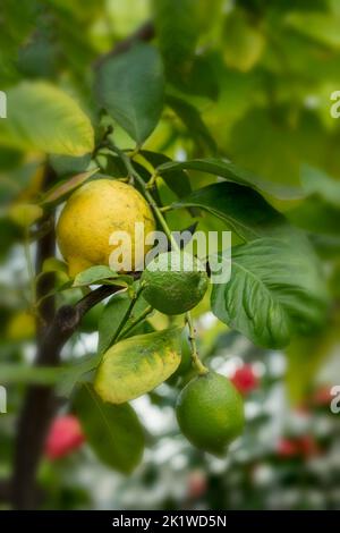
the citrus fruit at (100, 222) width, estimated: 0.07 m
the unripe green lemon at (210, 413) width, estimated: 0.05 m
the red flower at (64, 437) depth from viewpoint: 2.07 m
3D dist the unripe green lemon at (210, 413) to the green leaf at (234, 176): 0.18 m
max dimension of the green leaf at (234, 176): 0.11 m
